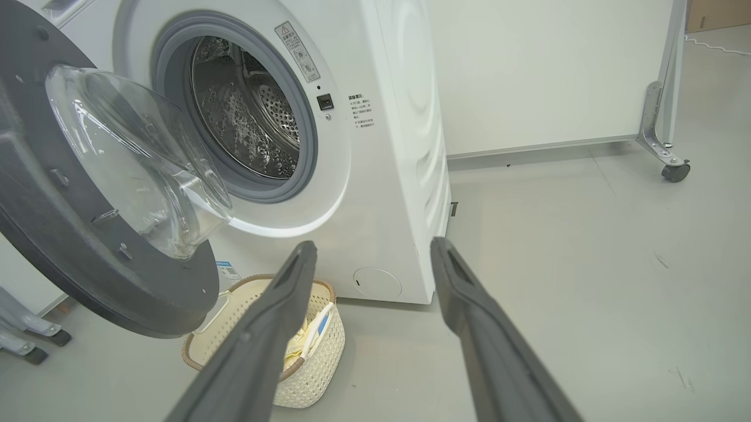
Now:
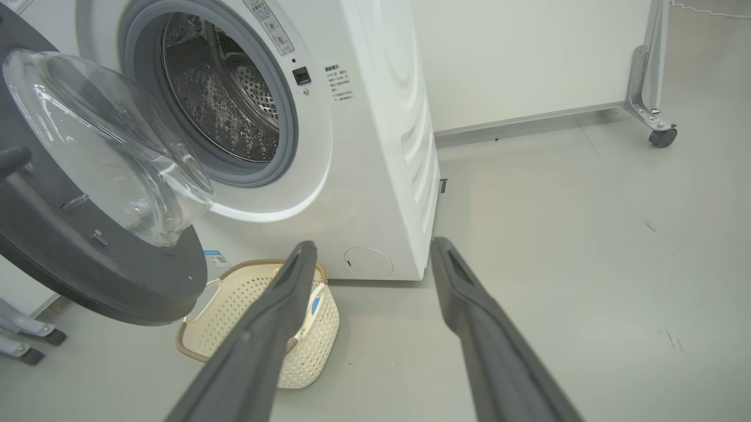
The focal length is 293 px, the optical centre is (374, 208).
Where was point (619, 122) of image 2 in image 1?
[632, 155]
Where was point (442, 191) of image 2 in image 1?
[452, 214]
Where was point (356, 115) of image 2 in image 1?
[375, 141]
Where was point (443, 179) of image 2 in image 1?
[454, 202]
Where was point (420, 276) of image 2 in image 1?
[428, 300]
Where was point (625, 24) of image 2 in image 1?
[639, 59]
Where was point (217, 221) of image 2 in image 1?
[231, 234]
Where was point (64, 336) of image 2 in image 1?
[69, 337]
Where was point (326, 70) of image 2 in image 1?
[349, 98]
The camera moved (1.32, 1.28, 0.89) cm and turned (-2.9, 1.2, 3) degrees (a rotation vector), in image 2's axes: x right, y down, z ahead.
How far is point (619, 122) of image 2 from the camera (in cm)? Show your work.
Match in image 1: (632, 155)
Lens distortion: small
With the camera's turn undone = (632, 155) rotated by (2.9, -1.2, -3) degrees = (621, 127)
Parallax in y = 127 - 122 = 5 px, too small to triangulate
Depth ≈ 92.4 cm
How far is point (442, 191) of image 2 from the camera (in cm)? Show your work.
Match in image 1: (452, 214)
Lens distortion: small
With the camera's turn undone = (452, 214) rotated by (2.9, -1.2, -3) degrees = (445, 195)
Parallax in y = 195 - 191 = 4 px, too small to triangulate
Depth ≈ 91.6 cm
